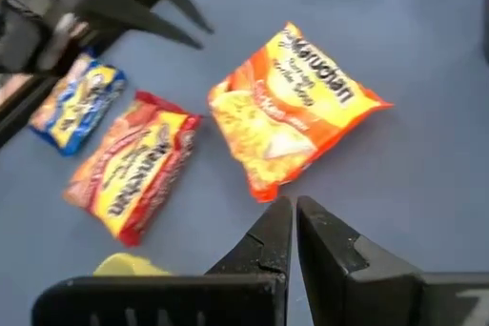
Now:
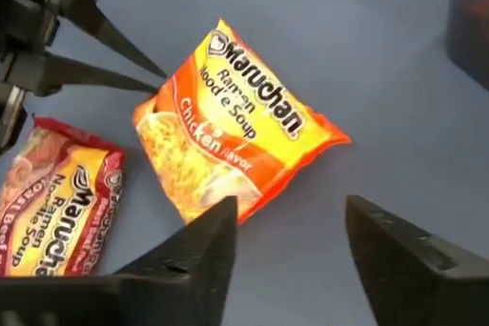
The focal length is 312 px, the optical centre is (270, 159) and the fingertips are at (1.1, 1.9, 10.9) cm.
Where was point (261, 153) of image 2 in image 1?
[317, 118]
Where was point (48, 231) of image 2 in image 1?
[132, 168]
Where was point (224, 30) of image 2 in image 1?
[291, 29]
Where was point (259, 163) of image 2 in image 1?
[315, 126]
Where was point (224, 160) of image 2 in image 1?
[286, 123]
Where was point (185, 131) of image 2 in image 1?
[255, 103]
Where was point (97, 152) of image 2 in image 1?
[179, 114]
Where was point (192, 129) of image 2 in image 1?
[261, 101]
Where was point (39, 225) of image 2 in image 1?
[126, 163]
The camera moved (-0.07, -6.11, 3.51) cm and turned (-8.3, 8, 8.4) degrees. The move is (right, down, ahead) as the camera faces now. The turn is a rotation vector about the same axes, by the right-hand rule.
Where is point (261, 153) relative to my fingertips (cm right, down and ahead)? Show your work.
Match in image 1: (317, 118)
Lens distortion: small
With the camera's turn undone = (317, 118) rotated by (8.3, -8, -8.4) degrees = (264, 68)
Shift in y = 68 - 153 = -85 px
Pixels from centre = 68 - 159 = -91 px
Depth = (focal length × move down - pixels from centre × move ahead) / shift = (312 × (-6.11) - (-91) × 3.51) / (-85) = (-1906.32 - (-319.41)) / (-85) = -1586.91 / (-85) = 18.7 cm
Right of the camera = (x - centre x) × depth / focal length = (261 - 270) × 18.7 / 312 = -0.5 cm
Down from the camera = (y - centre y) × depth / focal length = (153 - 159) × 18.7 / 312 = -0.4 cm
From the fingertips = (right, down, depth) - fingertips = (-0.5, -0.4, 18.7) - (1.1, 1.9, 10.9) = (-1.6, -2.3, 7.8) cm
Is that point where the fingertips would close? no
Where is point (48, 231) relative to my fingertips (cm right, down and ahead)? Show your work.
Match in image 1: (132, 168)
Lens distortion: small
With the camera's turn undone = (132, 168) rotated by (8.3, -8, -8.4) degrees = (76, 147)
Shift in y = 147 - 231 = -84 px
Pixels from centre = 147 - 159 = -12 px
Depth = (focal length × move down - pixels from centre × move ahead) / shift = (312 × (-6.11) - (-12) × 3.51) / (-84) = (-1906.32 - (-42.12)) / (-84) = -1864.2 / (-84) = 22.2 cm
Right of the camera ≈ -16.0 cm
Down from the camera ≈ 5.2 cm
From the fingertips = (right, down, depth) - fingertips = (-16.0, 5.2, 22.2) - (1.1, 1.9, 10.9) = (-17.1, 3.3, 11.3) cm
Is that point where the fingertips would close? no
